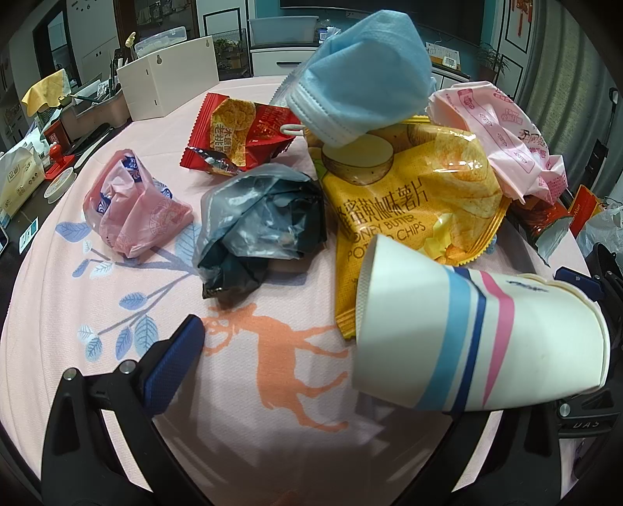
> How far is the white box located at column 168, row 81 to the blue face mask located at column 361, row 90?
37.9 cm
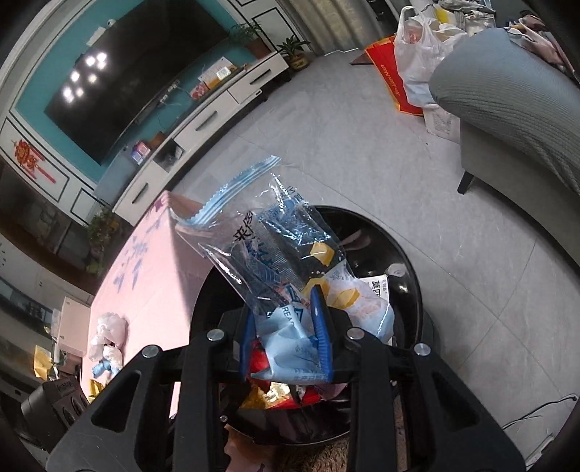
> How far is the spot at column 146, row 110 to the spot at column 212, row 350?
223.2 cm
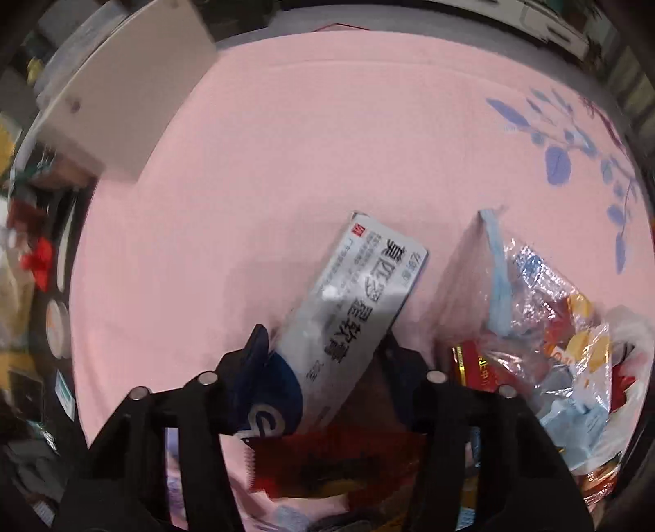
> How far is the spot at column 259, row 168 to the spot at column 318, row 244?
6.7 cm
